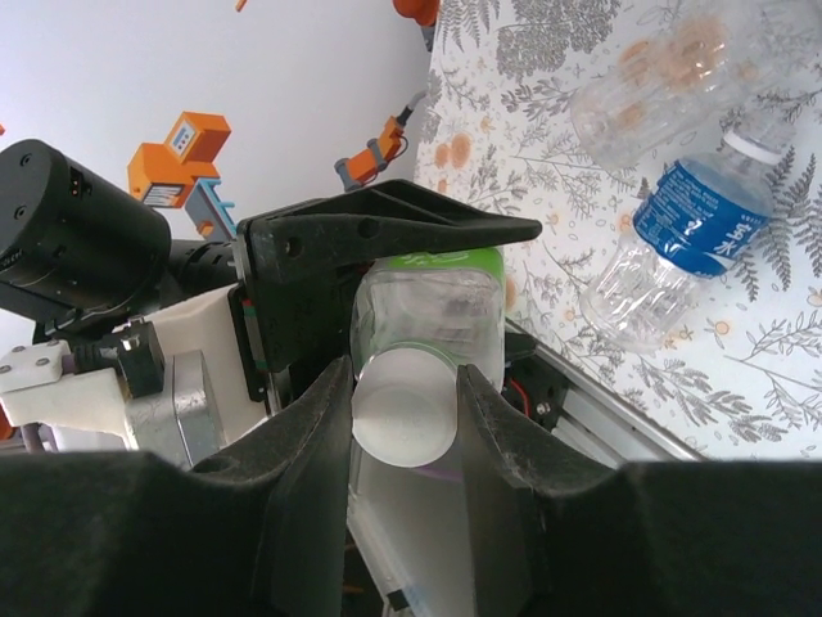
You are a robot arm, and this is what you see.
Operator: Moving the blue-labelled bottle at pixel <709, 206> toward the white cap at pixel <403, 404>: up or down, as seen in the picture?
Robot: down
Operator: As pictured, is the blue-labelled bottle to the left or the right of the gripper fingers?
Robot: right
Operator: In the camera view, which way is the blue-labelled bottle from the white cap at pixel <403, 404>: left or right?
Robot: right
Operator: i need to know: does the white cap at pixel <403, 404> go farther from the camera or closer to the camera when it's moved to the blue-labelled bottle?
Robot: farther
